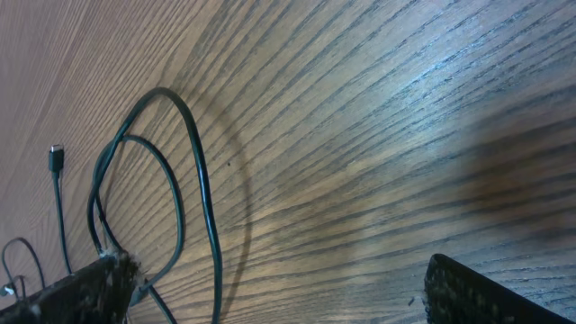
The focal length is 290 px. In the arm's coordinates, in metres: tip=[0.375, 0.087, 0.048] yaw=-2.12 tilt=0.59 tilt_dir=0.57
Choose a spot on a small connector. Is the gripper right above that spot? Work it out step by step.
Small connector: pixel (57, 149)
Where the gripper would land: (346, 213)
Gap right in the picture ≈ -0.316 m
Gap up in the picture ≈ 0.007 m
Picture right, in the arm's axes = (cos(yaw), sin(yaw)) = (cos(-2.12), sin(-2.12)) = (-0.522, -0.853)
Picture up, in the arm's axes = (-sin(yaw), cos(yaw)) = (0.853, -0.522)
Move = gap right × picture right + gap up × picture up = -0.316 × (-0.522, -0.853) + 0.007 × (0.853, -0.522) = (0.171, 0.266) m
New position = tip + move = (0.375, 0.087) + (0.171, 0.266) = (0.546, 0.353) m
Length of the move = √(0.171² + 0.266²) = 0.316 m
Lined up (within 0.02 m)? 0.316 ≥ 0.02, so no
